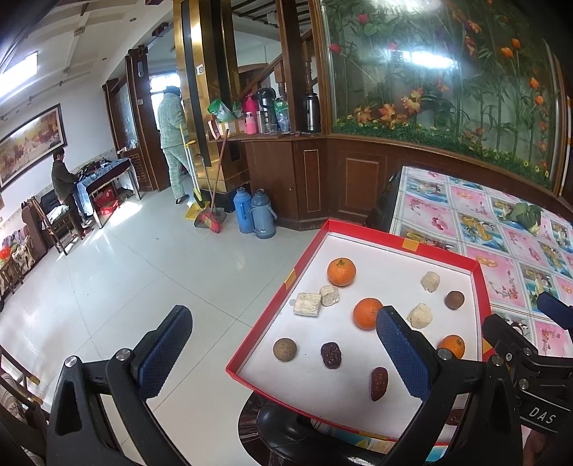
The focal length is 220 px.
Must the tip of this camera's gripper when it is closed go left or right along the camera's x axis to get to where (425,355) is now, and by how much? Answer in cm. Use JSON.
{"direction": "right", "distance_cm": 5.2}

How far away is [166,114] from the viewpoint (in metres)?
1.766

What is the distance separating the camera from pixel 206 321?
3.737 ft

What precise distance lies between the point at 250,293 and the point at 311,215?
776 millimetres

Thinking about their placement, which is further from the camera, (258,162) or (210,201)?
(210,201)

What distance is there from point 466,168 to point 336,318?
1364 millimetres

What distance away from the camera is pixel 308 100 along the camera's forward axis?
1.328m

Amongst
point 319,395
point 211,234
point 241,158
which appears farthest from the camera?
point 241,158

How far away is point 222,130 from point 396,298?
183.8cm

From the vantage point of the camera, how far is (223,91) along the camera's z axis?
161.9 centimetres

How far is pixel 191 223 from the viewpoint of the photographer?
2.074 metres

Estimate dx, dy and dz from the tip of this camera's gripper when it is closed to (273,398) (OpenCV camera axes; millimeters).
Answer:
(-9, 89, 13)

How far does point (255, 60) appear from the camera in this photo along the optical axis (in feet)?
11.611

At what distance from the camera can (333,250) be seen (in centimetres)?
31.9

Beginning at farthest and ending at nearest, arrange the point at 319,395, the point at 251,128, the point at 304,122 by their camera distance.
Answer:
the point at 251,128
the point at 304,122
the point at 319,395

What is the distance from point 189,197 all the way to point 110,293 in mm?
1653

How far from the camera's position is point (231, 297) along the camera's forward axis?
1.279 meters

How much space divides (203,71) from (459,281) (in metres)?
2.119

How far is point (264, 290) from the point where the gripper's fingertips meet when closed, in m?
1.207

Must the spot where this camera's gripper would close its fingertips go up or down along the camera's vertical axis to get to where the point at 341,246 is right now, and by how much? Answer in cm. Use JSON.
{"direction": "up", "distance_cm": 3.0}

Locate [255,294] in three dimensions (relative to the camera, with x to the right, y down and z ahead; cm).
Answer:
(-17.1, 30.7, 128.9)

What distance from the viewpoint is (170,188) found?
313.8 centimetres

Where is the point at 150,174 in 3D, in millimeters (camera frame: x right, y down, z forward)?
(-2160, -1096, 2985)

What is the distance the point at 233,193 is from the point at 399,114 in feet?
5.325

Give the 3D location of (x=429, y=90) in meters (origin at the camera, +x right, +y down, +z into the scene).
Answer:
(0.869, -0.912, 0.867)

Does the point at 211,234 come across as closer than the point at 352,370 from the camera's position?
No

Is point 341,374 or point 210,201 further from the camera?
point 210,201
